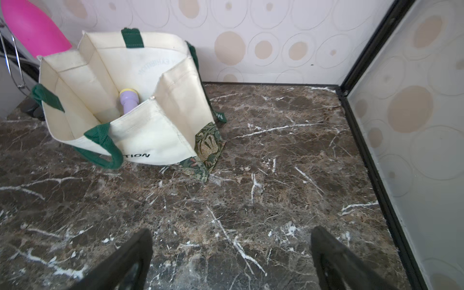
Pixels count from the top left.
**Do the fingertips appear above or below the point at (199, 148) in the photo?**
The fingertips appear below the point at (199, 148) in the photo.

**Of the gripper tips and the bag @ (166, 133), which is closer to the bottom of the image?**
The gripper tips are closer to the bottom edge than the bag @ (166, 133).

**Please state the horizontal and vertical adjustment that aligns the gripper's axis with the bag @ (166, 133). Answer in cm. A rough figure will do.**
Move the gripper 11cm to the left and 2cm down.

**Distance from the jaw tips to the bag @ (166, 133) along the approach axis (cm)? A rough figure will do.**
About 19cm along the axis.

